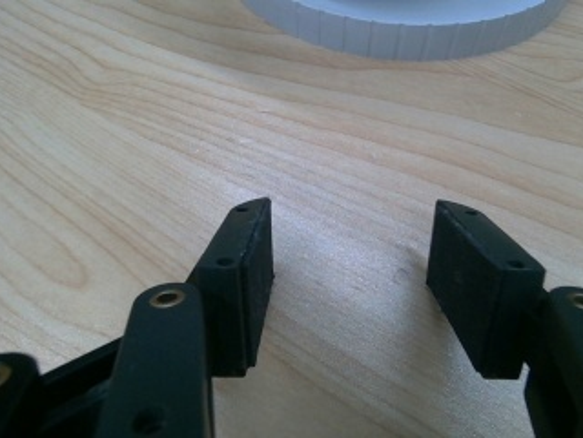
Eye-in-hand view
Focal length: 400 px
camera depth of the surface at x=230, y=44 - 160 mm
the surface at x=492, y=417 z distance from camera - 90 mm
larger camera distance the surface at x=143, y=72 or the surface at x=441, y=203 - the surface at x=143, y=72
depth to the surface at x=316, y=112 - 139 mm
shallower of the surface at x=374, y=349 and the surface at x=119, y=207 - the surface at x=374, y=349
